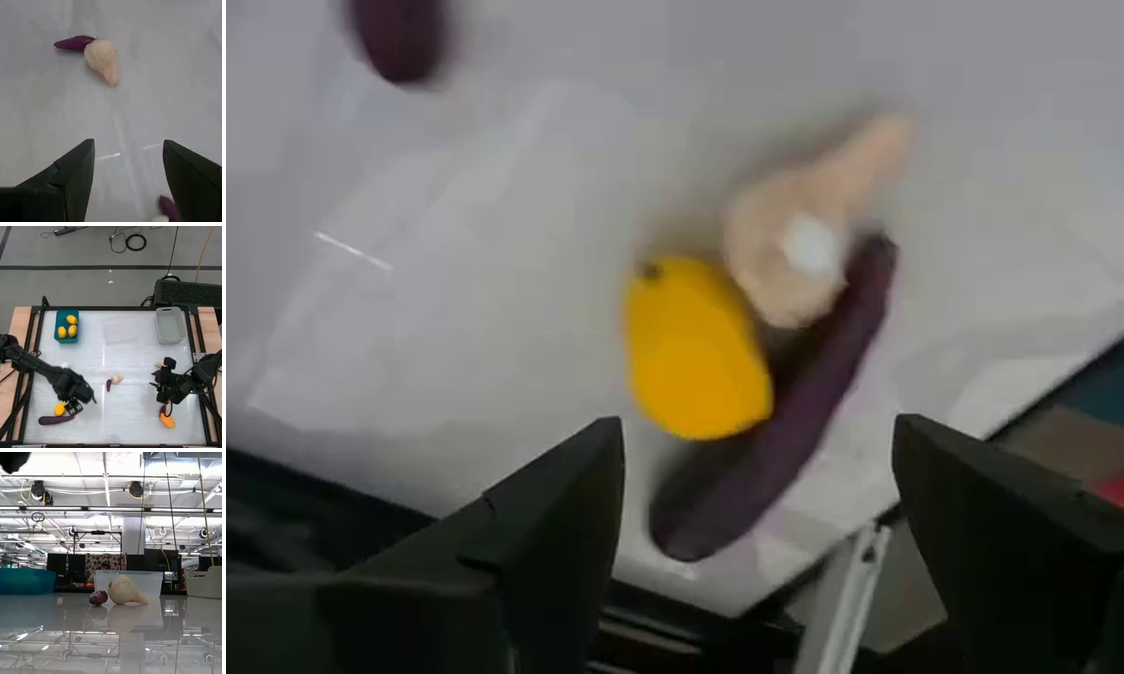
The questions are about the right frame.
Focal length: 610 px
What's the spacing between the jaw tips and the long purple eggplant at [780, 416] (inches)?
4.4
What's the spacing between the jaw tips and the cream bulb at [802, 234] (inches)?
3.2
